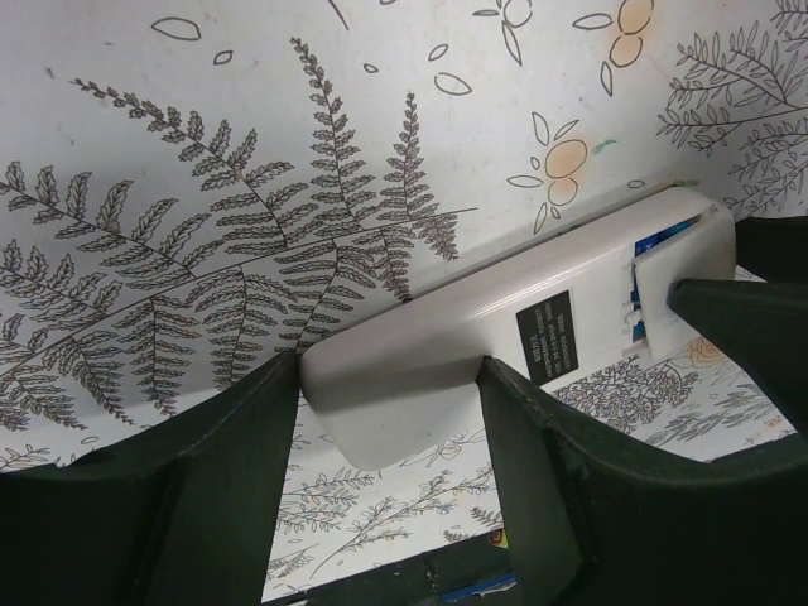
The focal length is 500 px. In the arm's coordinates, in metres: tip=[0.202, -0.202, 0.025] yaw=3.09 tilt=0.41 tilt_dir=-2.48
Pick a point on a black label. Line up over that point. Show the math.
Black label: pixel (546, 322)
Where the gripper would land: (389, 367)
Offset right in the image ≈ 0.045 m
Offset up in the image ≈ 0.013 m
Image right, in the arm's axes = (cos(yaw), sin(yaw)) = (cos(3.09), sin(3.09)) = (-0.999, 0.052)
Image up, in the arm's axes = (-sin(yaw), cos(yaw)) = (-0.052, -0.999)
Move = offset right × image right + offset up × image up = 0.045 × (-0.999, 0.052) + 0.013 × (-0.052, -0.999) = (-0.046, -0.011) m
Goal = tip + move = (0.202, -0.202) + (-0.046, -0.011) = (0.156, -0.213) m
Distance to move = √((-0.046)² + (-0.011)²) = 0.047 m
Already lined up (within 0.02 m)? 0.047 ≥ 0.02, so no
